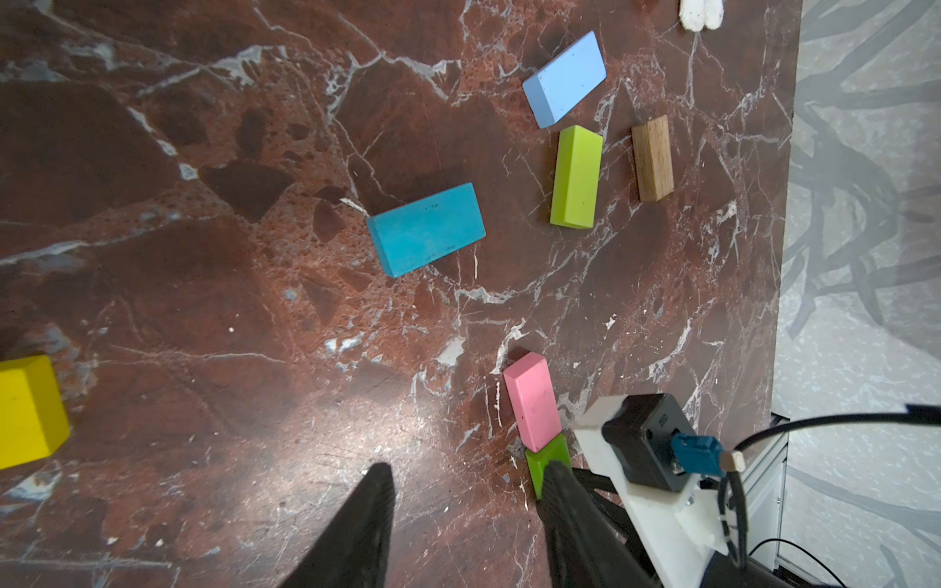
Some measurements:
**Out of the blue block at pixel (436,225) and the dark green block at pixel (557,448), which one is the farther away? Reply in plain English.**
The dark green block is the more distant one.

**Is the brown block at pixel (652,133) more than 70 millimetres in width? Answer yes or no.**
no

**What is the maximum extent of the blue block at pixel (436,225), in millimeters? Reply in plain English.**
62 millimetres, roughly.

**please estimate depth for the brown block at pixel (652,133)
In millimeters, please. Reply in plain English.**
Approximately 265 millimetres.

